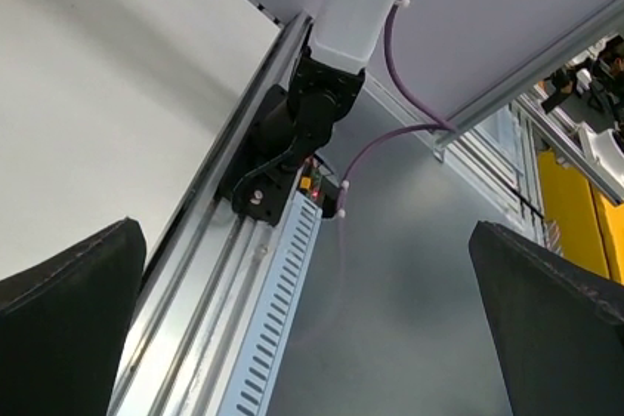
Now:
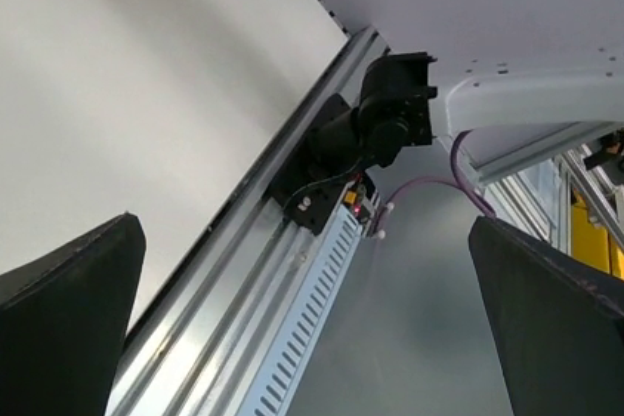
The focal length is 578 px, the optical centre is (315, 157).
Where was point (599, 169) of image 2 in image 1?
[558, 110]
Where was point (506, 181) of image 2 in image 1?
[464, 138]
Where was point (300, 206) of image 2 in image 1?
[253, 200]
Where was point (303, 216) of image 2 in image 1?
[258, 210]
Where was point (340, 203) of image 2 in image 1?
[295, 190]
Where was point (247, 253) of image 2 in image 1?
[206, 256]
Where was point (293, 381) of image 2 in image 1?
[272, 371]
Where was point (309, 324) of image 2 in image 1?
[280, 313]
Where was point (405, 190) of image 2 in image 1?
[357, 164]
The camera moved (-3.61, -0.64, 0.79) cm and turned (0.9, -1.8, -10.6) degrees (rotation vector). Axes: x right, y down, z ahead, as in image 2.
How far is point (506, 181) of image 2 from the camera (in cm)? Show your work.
Match in image 1: (464, 138)
Lens distortion: small
With the camera's turn undone = (464, 138) rotated by (-0.9, 1.8, 10.6) degrees = (484, 177)
Parallax in x = 484 - 506 = -22 px
Pixels from centre = 484 - 315 = 169 px
Depth = (focal length * move right - pixels from centre * move ahead) / parallax = (578 * (-3.61) - 169 * 0.79) / (-22) = (-2086.58 - 133.51) / (-22) = -2220.09 / (-22) = 100.9 cm
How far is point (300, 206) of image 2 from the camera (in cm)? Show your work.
Match in image 1: (253, 200)
Lens distortion: small
With the camera's turn undone = (253, 200) rotated by (-0.9, 1.8, 10.6) degrees = (263, 198)
Parallax in x = 263 - 300 = -37 px
Pixels from centre = 263 - 315 = -52 px
Depth = (focal length * move right - pixels from centre * move ahead) / parallax = (578 * (-3.61) - (-52) * 0.79) / (-37) = (-2086.58 - (-41.08)) / (-37) = -2045.5 / (-37) = 55.3 cm
